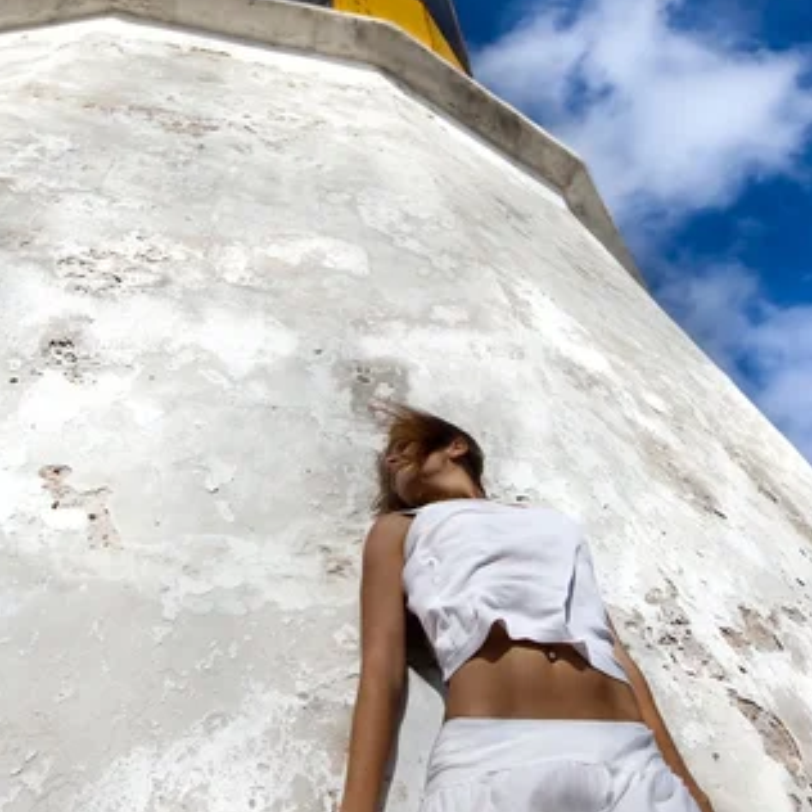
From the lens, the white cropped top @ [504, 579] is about 1.77 metres away.
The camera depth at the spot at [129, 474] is 1.98 metres.
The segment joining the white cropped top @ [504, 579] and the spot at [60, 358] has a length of 1.03 metres.
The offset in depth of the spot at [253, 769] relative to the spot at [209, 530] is -0.34 metres.
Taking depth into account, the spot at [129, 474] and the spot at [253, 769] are 0.62 metres apart.
